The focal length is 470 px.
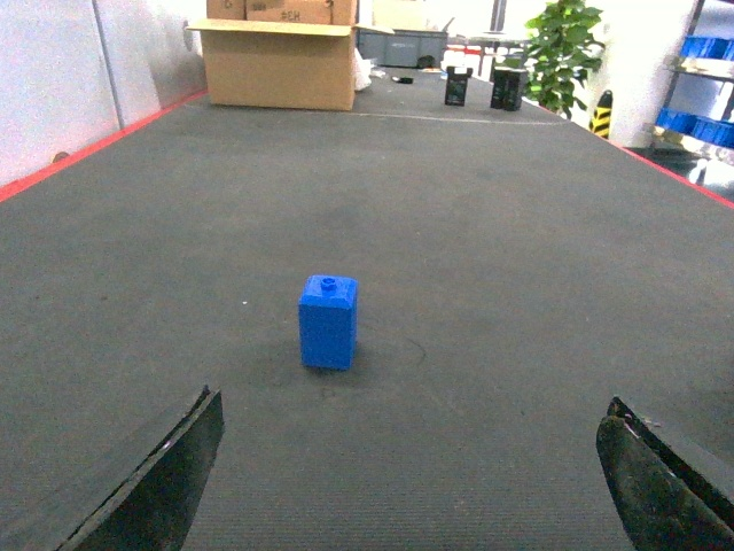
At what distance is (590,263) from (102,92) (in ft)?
3.615

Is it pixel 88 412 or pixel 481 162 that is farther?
pixel 481 162

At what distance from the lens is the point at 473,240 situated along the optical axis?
0.672 m

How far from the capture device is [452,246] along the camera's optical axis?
2.127 feet

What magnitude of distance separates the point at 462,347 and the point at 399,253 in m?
0.208

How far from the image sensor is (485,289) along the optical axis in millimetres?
547

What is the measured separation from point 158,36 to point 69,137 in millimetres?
587

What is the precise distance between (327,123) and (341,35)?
0.755 ft

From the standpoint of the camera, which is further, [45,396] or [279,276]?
[279,276]

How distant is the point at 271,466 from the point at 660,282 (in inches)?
20.44

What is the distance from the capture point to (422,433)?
35.7cm

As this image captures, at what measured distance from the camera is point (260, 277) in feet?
1.796

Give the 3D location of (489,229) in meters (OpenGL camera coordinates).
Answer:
(0.172, 0.092, -0.711)

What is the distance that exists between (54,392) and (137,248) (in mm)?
265

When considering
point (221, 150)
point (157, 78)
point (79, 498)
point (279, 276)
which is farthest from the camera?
point (157, 78)

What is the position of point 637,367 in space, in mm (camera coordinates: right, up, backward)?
(245, -74, -434)

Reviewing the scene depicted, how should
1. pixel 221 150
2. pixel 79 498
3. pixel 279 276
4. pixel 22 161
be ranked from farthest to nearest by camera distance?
pixel 221 150 → pixel 22 161 → pixel 279 276 → pixel 79 498

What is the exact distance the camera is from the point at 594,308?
52.4cm

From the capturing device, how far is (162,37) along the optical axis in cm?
138.4

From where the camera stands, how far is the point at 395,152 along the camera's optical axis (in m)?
1.076

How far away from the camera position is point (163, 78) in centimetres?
138.1

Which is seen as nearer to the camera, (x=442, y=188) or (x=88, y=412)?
(x=88, y=412)

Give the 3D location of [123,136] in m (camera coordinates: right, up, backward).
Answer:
(-0.599, 0.364, -1.093)
